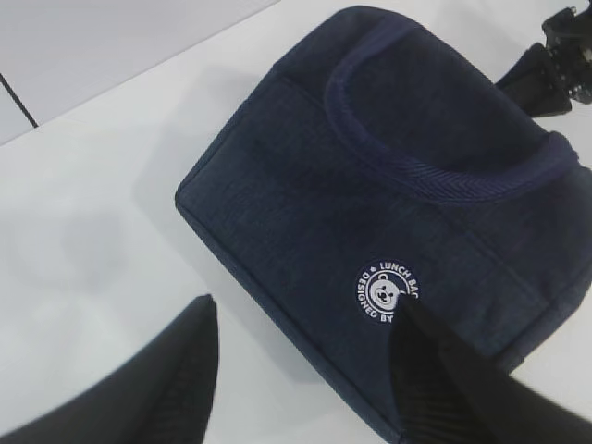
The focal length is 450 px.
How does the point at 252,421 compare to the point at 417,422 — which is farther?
the point at 252,421

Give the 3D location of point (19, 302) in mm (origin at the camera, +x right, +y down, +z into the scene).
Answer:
(-224, 77, 372)

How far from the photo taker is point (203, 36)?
0.516 metres

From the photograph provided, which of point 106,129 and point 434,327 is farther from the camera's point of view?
point 106,129

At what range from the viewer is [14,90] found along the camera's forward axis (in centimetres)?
41.1

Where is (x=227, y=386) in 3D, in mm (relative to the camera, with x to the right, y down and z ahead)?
(-52, 136, 348)

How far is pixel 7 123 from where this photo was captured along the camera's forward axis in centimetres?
42.9

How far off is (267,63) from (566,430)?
1.601 feet

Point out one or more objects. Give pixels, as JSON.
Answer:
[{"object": "lunch bag", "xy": [370, 185]}]

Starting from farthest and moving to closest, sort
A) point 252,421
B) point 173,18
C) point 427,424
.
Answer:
point 173,18 → point 252,421 → point 427,424

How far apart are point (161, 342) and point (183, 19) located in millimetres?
457

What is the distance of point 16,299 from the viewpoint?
1.224 feet

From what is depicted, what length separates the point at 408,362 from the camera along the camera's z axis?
102 millimetres

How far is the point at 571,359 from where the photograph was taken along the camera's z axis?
0.372m

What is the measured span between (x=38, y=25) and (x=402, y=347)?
409 mm

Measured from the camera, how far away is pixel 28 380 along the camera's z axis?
1.131 feet

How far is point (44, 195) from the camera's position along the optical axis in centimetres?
41.8
